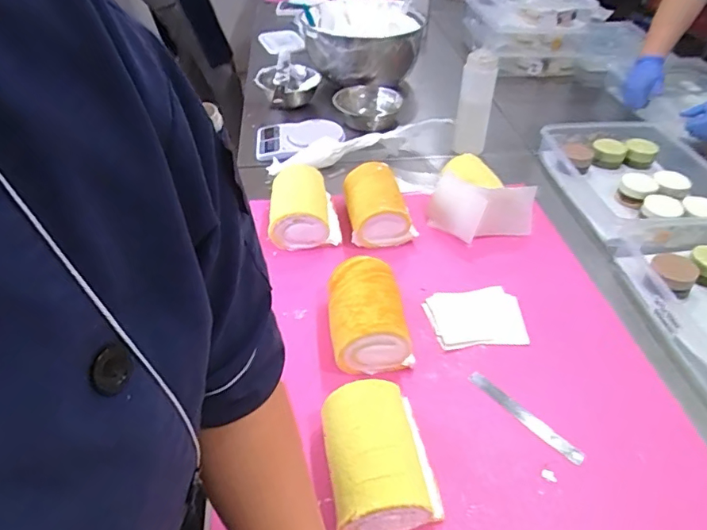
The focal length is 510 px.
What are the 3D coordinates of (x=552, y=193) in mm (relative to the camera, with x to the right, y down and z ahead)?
(394, -140, 1013)

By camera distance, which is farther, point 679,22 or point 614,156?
point 679,22

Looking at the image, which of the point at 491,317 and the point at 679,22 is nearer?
the point at 491,317

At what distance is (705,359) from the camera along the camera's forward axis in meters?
0.705

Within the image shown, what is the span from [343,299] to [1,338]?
534 mm

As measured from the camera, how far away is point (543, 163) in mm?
1107

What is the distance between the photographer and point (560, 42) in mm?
1306

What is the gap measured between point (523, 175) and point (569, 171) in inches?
3.71

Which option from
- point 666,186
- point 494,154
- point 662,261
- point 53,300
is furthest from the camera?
point 494,154

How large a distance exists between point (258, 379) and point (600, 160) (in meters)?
0.962

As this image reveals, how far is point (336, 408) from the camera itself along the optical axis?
58.5cm

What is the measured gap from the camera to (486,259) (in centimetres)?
88.7

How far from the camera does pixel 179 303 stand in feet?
0.840

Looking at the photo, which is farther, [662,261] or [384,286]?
[662,261]

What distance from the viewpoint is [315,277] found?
2.808 feet

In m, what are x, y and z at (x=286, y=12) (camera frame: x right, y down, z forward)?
(-0.227, -0.861, 1.747)

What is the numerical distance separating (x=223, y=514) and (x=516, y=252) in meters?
0.676

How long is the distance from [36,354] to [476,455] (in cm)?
54.4

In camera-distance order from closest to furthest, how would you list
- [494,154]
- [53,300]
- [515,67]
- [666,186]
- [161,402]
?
[53,300]
[161,402]
[666,186]
[494,154]
[515,67]

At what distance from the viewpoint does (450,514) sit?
1.867 feet

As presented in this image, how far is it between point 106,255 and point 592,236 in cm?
89.0

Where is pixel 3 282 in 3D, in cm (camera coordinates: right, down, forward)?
(-12.5, 0.6, 18.3)

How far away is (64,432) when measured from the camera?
0.205m
